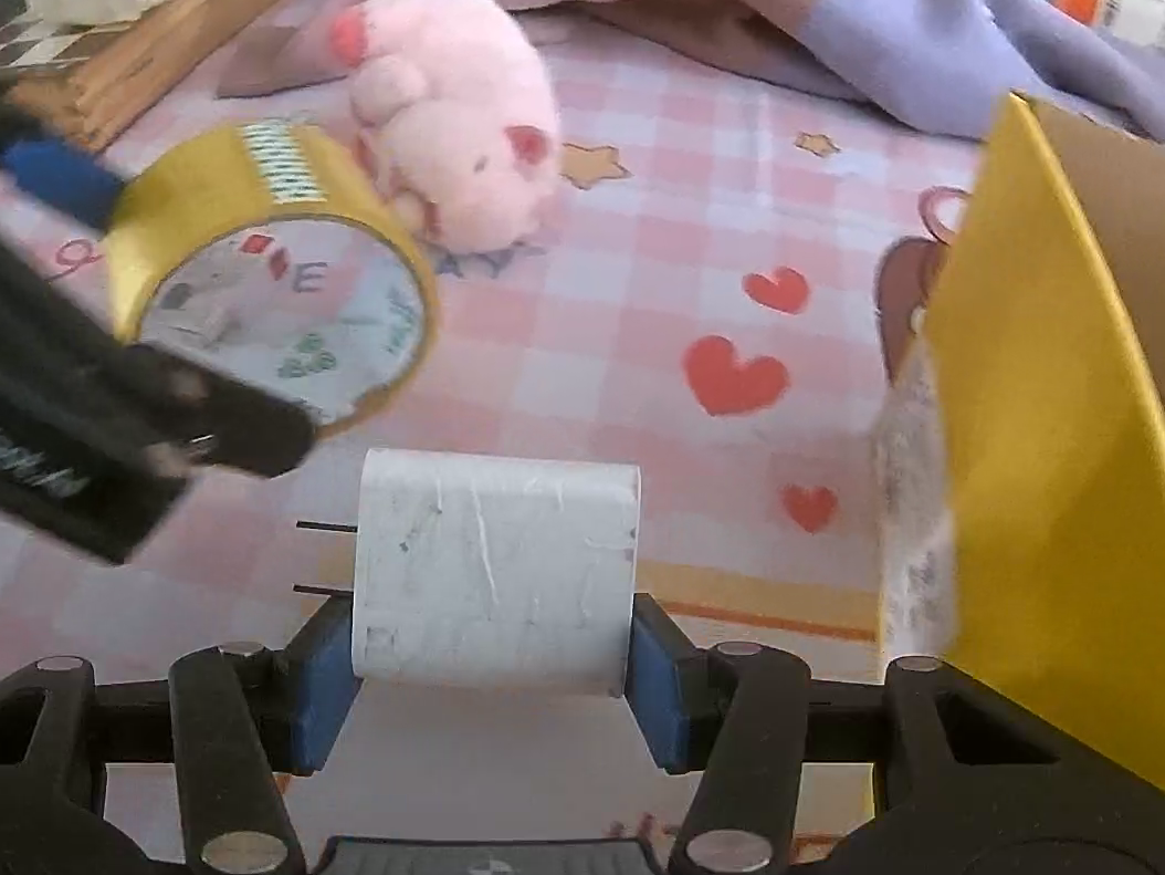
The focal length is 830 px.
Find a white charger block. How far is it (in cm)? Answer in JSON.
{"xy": [491, 570], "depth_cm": 12.4}
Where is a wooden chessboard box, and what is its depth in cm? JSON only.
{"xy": [85, 81], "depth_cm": 33.8}
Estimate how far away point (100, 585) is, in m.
0.21
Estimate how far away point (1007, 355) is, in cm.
13.8
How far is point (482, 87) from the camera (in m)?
0.26
